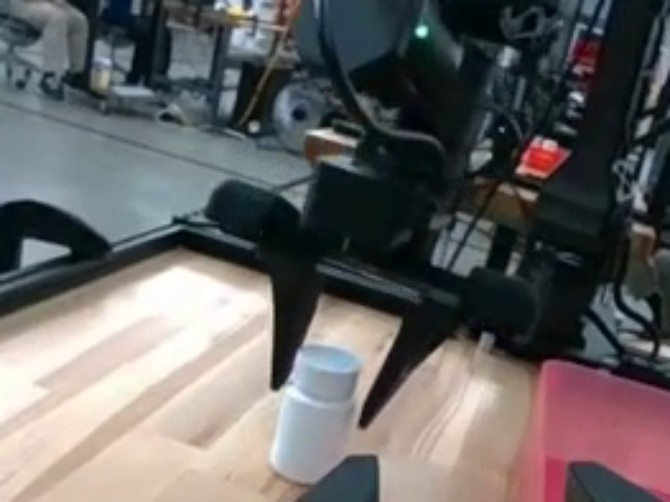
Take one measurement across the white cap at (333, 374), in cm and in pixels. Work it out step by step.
Physical span ≈ 3.5 cm
Endpoints: (296, 366), (358, 380)
Span in the image = sqrt((358 - 296)^2 + (380 - 366)^2) = 64 px
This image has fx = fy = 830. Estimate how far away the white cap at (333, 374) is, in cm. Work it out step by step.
Depth = focal length * physical span / span in the image = 830 * 3.5 / 64 = 45.4 cm
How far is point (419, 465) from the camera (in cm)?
52.0
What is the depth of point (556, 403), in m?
0.559
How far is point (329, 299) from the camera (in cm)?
76.7
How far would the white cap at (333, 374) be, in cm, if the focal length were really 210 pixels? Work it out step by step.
Depth = focal length * physical span / span in the image = 210 * 3.5 / 64 = 11.5 cm
